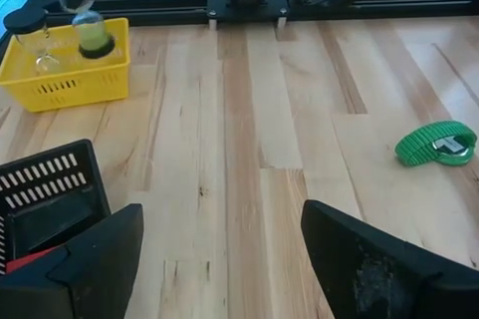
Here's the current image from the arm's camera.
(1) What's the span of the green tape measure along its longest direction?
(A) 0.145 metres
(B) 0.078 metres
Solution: (B) 0.078 metres
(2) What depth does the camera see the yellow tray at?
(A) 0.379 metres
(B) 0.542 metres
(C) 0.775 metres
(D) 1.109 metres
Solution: (A) 0.379 metres
